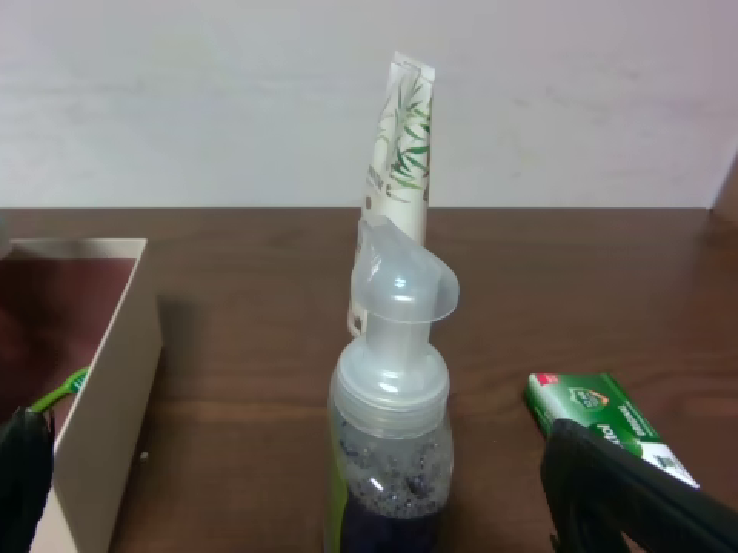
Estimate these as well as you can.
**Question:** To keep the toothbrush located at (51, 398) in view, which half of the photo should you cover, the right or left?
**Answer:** Right.

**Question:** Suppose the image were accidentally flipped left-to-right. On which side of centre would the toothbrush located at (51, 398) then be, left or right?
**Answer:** Right.

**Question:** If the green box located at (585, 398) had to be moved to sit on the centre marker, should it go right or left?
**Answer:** Left.

